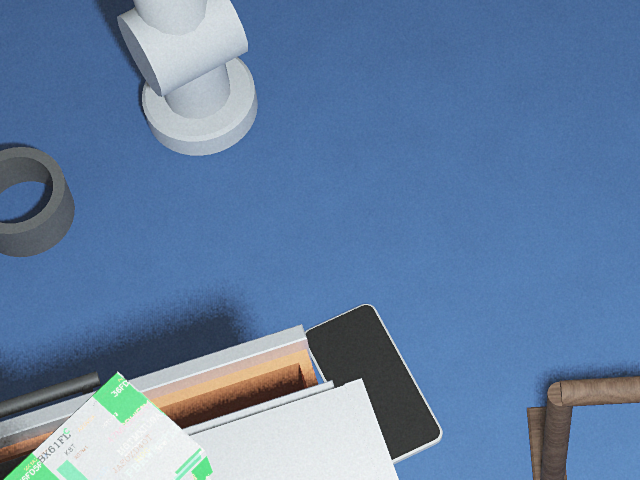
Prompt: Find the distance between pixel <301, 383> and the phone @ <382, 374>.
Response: It's about 0.39 metres.

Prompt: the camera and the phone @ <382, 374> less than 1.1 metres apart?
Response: Nope.

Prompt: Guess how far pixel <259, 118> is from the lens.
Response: About 1.76 metres.

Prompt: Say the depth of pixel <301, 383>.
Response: Roughly 1.22 metres from the viewpoint.

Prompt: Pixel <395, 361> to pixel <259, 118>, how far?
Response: Straight line: 0.31 metres.

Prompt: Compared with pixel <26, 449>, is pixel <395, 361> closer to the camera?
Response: Nope.

